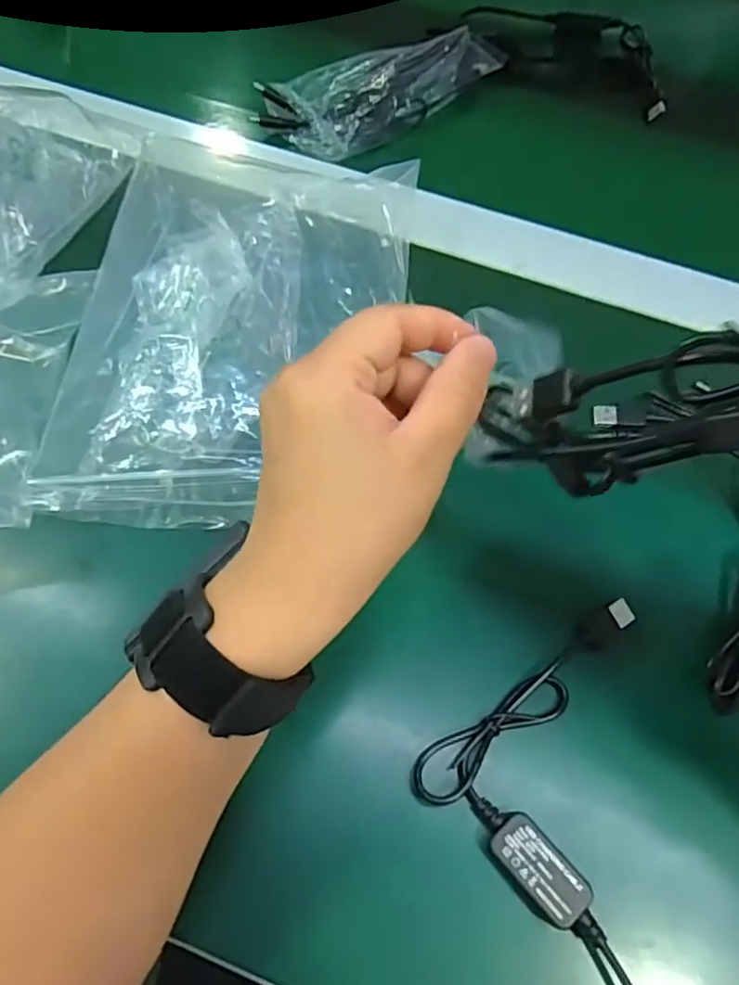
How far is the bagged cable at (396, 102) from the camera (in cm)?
50.1
